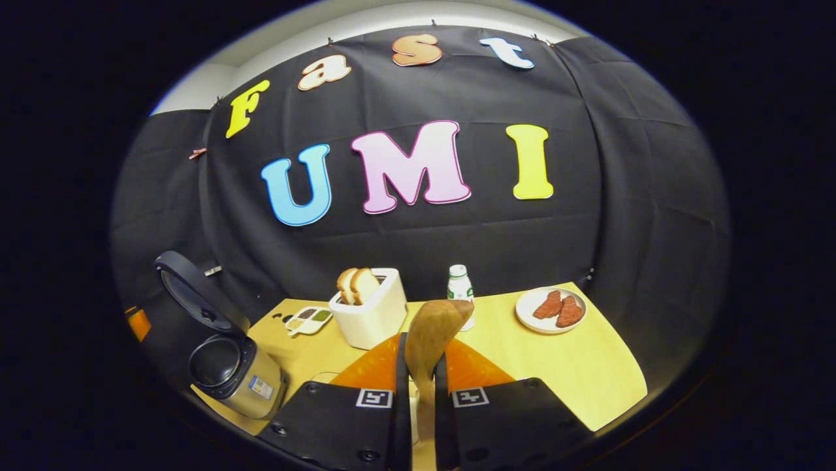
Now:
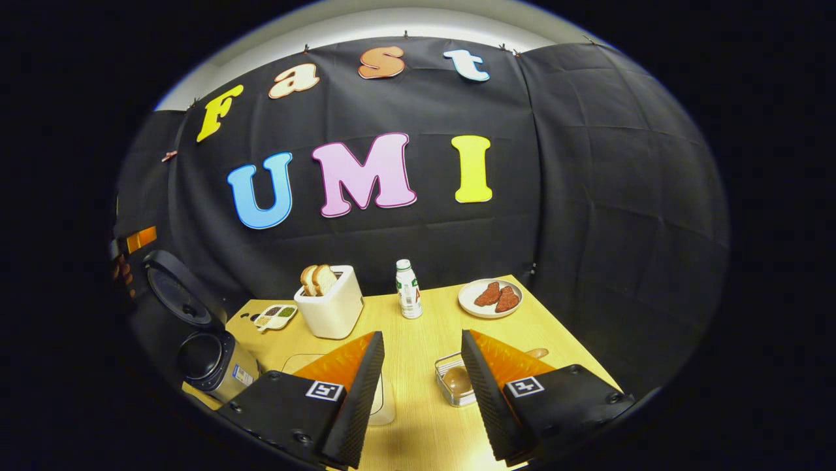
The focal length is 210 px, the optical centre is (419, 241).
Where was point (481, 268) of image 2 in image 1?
[541, 274]
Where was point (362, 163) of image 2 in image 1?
[408, 154]
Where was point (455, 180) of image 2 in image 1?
[513, 174]
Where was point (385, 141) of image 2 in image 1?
[432, 130]
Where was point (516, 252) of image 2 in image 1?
[576, 256]
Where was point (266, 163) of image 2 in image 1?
[302, 156]
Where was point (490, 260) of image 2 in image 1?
[551, 264]
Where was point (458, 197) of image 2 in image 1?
[517, 193]
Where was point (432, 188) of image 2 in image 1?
[487, 182]
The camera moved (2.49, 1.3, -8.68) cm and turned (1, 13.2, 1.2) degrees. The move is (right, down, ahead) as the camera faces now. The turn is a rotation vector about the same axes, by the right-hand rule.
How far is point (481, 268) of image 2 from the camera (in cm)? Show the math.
In image 1: (541, 274)
Lens distortion: too large to triangulate
Depth ≈ 90.9 cm
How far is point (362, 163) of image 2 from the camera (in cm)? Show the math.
In image 1: (408, 154)
Lens distortion: too large to triangulate
Depth ≈ 70.6 cm
